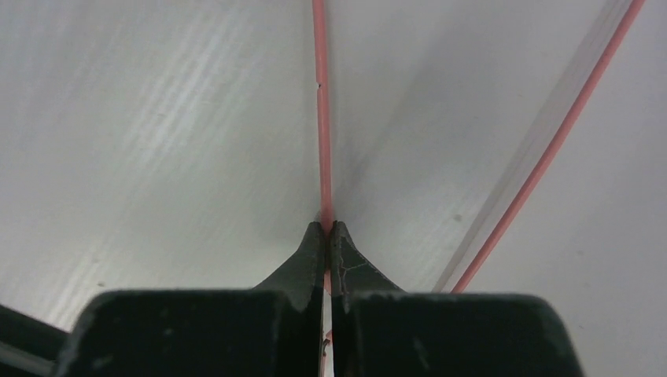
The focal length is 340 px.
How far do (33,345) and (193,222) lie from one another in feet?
0.344

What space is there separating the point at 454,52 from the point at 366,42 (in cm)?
3.5

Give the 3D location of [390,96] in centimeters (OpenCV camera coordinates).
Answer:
(2.4, -3.7, 13.7)

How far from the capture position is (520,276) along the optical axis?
169 mm

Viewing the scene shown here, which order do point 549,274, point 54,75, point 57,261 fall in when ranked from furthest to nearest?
point 549,274 → point 57,261 → point 54,75

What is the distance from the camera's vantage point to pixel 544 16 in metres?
0.132

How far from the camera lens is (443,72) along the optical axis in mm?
136

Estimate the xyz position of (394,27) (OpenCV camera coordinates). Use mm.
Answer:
(24, -62, 129)

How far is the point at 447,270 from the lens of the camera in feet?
0.541

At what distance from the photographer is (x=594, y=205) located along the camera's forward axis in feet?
0.524

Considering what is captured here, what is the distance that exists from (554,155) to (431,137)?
2.29 inches

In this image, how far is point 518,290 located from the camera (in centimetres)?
17.2

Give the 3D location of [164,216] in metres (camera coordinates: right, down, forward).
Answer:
(-0.072, 0.011, 0.145)

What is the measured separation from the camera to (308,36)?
12.8 cm

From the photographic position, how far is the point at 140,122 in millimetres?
133

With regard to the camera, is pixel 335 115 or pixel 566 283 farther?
pixel 566 283

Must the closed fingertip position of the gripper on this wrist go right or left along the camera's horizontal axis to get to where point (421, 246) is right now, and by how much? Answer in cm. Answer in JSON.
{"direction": "right", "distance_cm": 4.4}

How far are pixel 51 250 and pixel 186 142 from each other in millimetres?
79

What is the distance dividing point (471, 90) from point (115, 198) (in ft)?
0.506

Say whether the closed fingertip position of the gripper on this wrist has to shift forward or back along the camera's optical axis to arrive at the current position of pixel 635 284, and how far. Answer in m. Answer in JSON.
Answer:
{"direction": "forward", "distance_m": 0.027}

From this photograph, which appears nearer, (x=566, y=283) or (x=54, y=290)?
(x=54, y=290)

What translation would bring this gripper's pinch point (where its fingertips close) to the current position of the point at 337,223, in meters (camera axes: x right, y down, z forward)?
(0.004, -0.003, -0.010)

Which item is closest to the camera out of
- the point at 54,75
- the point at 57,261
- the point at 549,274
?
the point at 54,75

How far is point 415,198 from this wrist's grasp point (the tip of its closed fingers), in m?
0.041

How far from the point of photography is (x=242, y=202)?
146 mm

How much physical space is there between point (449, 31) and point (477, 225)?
8.6 centimetres
